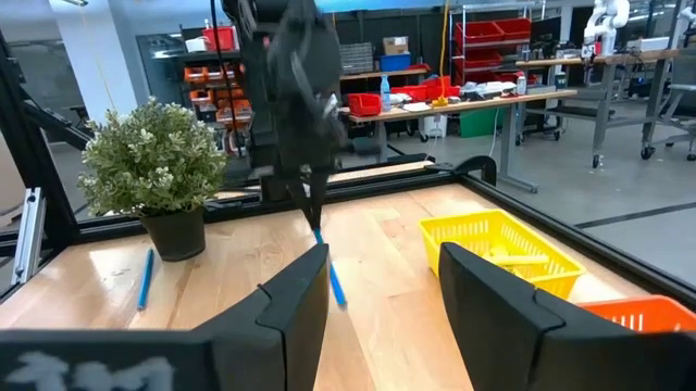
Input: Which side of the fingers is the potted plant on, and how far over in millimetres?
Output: 260 left
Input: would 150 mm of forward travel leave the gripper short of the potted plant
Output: yes
